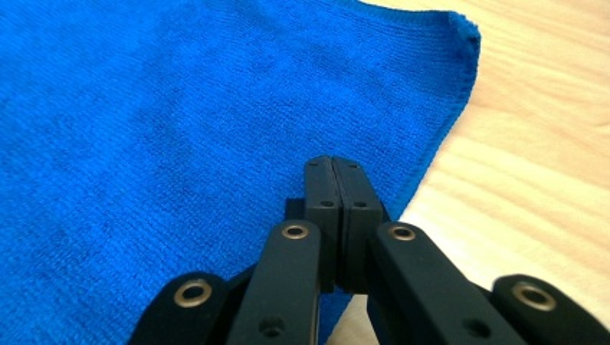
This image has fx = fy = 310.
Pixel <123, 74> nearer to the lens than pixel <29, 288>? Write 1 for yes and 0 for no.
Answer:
0
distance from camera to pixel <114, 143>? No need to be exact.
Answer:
The camera is 5 inches from pixel <114, 143>.
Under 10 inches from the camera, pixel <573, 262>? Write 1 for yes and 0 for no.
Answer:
1
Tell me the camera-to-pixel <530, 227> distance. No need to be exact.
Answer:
Approximately 4 inches.
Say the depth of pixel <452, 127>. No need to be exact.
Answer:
5 inches or so.
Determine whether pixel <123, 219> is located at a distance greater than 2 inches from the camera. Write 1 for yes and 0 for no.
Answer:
1
